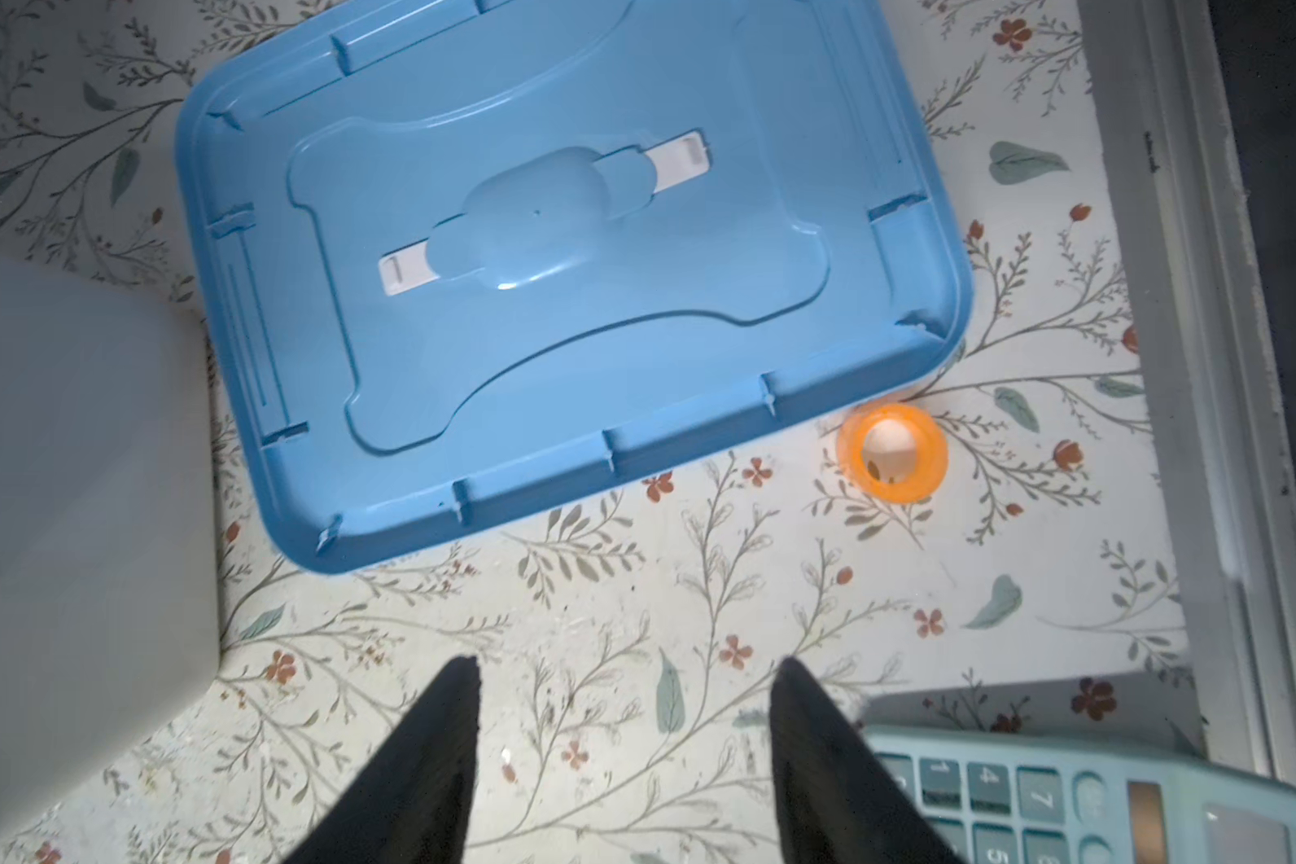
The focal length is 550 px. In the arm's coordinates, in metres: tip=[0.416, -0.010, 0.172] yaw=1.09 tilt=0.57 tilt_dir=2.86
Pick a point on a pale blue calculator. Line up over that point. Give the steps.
Pale blue calculator: at (1057, 813)
Spot straight below the gripper: (664, 527)
Offset right in the image ≈ 0.147 m
Offset up in the image ≈ -0.093 m
Image right, in the arm's axes = (cos(yaw), sin(yaw)) = (cos(1.09), sin(1.09)) = (0.462, 0.887)
Image up, in the arm's axes = (-sin(yaw), cos(yaw)) = (-0.887, 0.462)
Move = offset right · image right + offset up · image up = 0.147 · (0.462, 0.887) + (-0.093) · (-0.887, 0.462) = (0.150, 0.087) m
Target = tip + move = (0.416, -0.010) + (0.150, 0.087) = (0.566, 0.077) m
Length of the move = √(0.150² + 0.087²) = 0.173 m
Lined up to begin with (within 0.02 m)? 0.173 ≥ 0.02, so no
